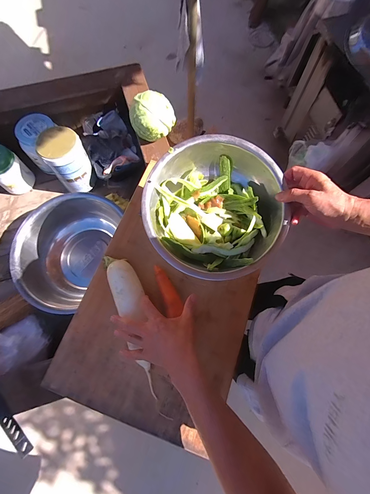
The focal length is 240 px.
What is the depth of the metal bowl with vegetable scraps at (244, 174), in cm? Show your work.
Endpoints: (141, 207), (289, 208)
Physical span: about 28.8 cm
Span in the image = sqrt((289 - 141)^2 + (208 - 207)^2) = 148 px
Depth = focal length * physical span / span in the image = 240 * 28.8 / 148 = 46.7 cm
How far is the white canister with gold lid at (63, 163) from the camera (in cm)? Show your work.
Endpoints: (46, 129), (91, 190)
Physical span: about 24.4 cm
Span in the image = sqrt((91 - 46)^2 + (190 - 129)^2) = 76 px
Depth = focal length * physical span / span in the image = 240 * 24.4 / 76 = 77.1 cm
